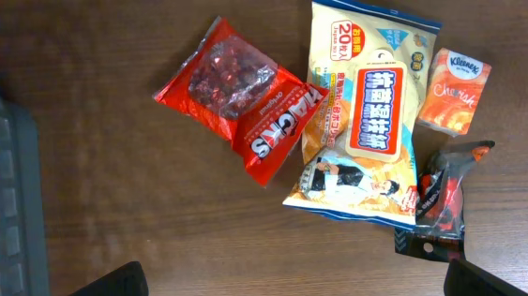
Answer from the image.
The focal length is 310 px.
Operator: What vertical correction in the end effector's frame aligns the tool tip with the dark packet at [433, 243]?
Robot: 13.8 cm down.
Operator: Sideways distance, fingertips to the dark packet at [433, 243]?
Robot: 14.3 cm to the right.
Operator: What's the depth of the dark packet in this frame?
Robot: 31.8 cm.
